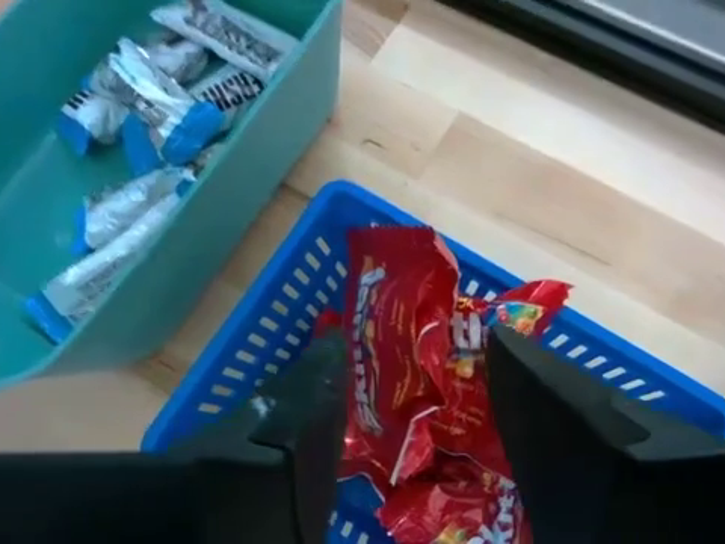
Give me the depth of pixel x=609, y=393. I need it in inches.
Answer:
roughly 2.8 inches
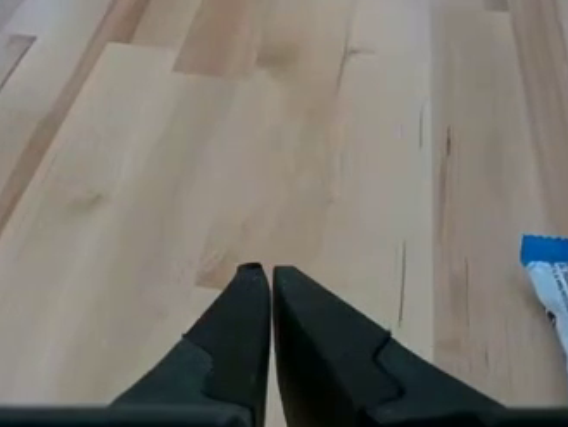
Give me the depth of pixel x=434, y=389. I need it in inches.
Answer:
roughly 2.5 inches
